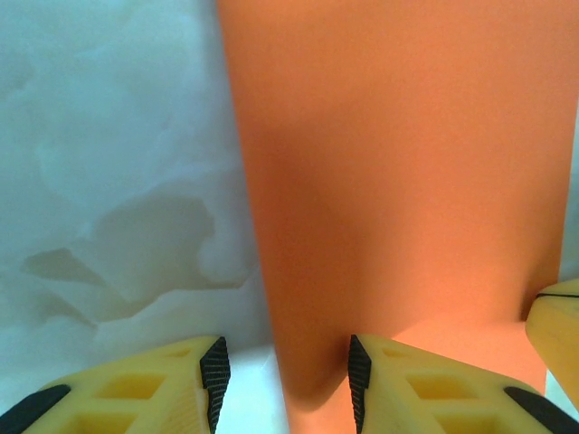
**Please tell me the depth of the surface at 131,373 as seen from the camera.**
~7.0 centimeters

**What's the depth of the surface at 292,332 in this frame?**
~9.3 centimeters

**Which has more distance from the camera: the surface at 185,300 or the surface at 44,36?**
The surface at 185,300

**Estimate the real-world distance between the surface at 292,332 and the surface at 44,36.**
~8.3 centimeters

**does the surface at 451,20 sit further than 10 centimeters away from the lens
(yes/no)**
No

**Determine whether the surface at 100,137 is positioned at a distance of less than 3.7 centimeters from the camera. (yes/no)**
No

**At what distance from the camera does the surface at 321,54 appear?**
~7.5 centimeters

